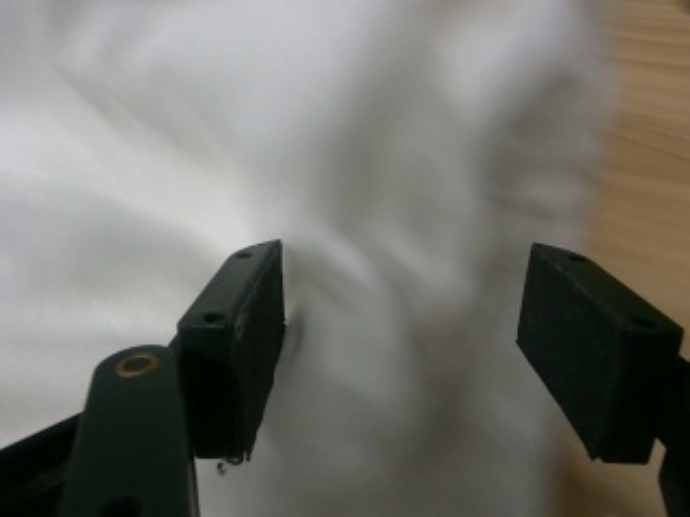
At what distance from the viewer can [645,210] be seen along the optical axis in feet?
0.51

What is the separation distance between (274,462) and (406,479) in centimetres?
3.4

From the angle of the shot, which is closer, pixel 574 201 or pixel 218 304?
pixel 218 304

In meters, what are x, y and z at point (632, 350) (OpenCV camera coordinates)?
(0.042, 0.013, 0.067)

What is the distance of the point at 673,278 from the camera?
138mm

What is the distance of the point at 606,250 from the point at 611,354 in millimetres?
94

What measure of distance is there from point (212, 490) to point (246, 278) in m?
0.08

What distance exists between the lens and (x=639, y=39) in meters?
0.20

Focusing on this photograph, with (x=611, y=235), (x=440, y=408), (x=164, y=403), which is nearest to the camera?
(x=164, y=403)

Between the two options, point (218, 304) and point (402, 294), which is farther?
point (402, 294)

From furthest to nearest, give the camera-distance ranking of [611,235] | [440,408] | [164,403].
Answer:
[611,235], [440,408], [164,403]

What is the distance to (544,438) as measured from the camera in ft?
0.34

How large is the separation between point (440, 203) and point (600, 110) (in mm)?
91

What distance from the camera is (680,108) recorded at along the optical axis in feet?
0.57

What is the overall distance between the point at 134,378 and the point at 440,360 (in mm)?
73

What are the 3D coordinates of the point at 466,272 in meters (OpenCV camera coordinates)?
(0.035, 0.004, 0.135)

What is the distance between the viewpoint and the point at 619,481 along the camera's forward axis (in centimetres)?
11.4

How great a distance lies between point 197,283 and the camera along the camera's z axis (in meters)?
0.16

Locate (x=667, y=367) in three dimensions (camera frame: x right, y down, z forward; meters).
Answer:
(0.047, 0.016, 0.067)

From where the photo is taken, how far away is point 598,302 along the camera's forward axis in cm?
7.4

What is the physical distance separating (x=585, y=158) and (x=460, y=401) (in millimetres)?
114

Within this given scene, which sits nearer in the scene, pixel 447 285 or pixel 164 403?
pixel 164 403

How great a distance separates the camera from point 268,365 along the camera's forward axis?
9.0 centimetres
